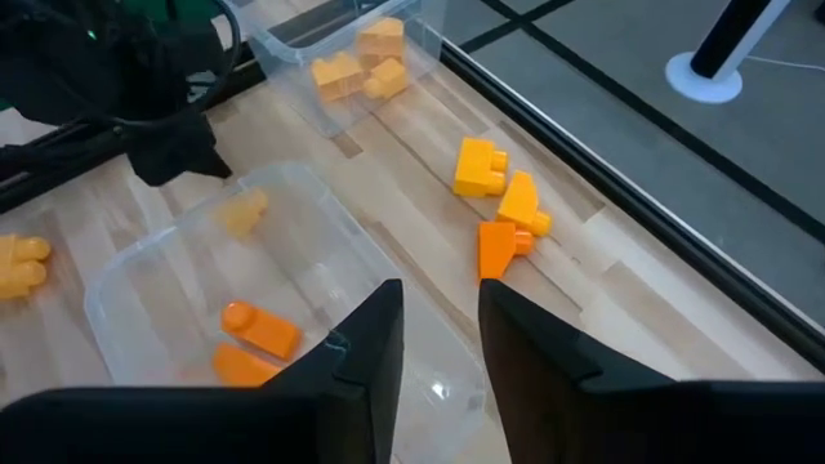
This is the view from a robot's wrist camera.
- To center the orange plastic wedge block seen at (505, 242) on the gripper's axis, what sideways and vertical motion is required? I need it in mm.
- Move 87 mm right and 111 mm down.
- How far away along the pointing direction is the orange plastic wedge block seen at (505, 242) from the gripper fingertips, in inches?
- It's 12.1 in.
